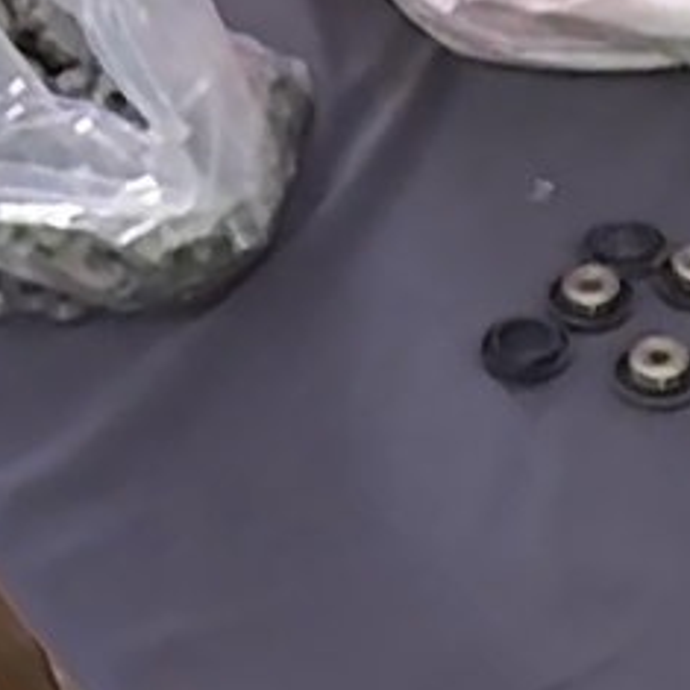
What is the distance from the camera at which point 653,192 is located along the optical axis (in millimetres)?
691

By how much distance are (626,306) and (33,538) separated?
0.234m

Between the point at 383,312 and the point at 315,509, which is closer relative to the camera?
the point at 315,509

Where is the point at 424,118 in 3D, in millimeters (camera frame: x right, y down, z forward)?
(36, -101, 762)

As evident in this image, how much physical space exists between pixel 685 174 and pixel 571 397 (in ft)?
0.469

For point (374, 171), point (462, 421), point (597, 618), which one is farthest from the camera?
point (374, 171)

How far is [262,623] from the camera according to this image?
1.753 ft

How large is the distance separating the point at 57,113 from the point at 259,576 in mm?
202

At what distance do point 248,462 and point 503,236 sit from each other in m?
0.161

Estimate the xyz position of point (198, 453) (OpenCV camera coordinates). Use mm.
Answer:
(-51, 38, 592)

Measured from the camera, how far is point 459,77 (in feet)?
2.568

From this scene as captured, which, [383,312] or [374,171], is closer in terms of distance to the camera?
[383,312]

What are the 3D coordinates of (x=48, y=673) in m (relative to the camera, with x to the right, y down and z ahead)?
(-0.181, 0.202, 1.038)

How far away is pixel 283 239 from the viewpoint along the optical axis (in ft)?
2.259

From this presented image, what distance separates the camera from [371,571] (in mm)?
549

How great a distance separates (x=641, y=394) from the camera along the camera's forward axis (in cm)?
60.0

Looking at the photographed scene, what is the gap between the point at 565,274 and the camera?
2.127 ft

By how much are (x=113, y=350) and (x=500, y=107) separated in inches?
8.63

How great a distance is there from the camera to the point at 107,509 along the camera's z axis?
0.580m

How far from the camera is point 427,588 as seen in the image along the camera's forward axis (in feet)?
1.773

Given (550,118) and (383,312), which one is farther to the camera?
(550,118)

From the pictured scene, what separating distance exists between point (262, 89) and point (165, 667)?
0.893ft

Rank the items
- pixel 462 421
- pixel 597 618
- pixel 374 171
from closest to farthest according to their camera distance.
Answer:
pixel 597 618, pixel 462 421, pixel 374 171
